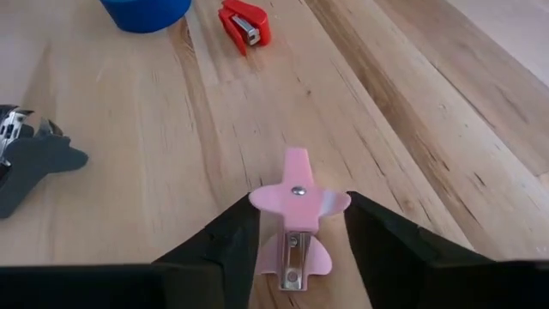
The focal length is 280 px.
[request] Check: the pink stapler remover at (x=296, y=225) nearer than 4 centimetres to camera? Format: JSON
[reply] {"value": false}
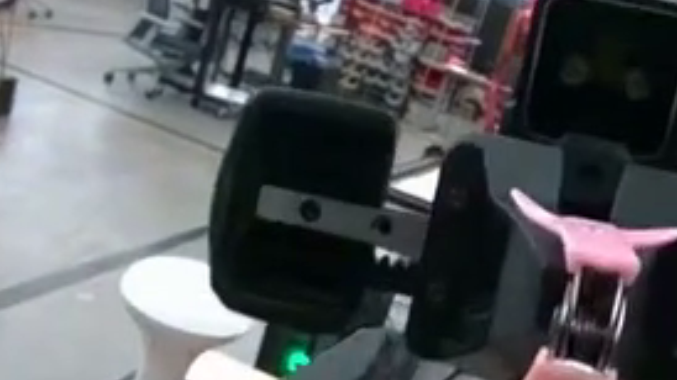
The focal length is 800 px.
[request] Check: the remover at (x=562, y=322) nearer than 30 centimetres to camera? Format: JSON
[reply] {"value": true}
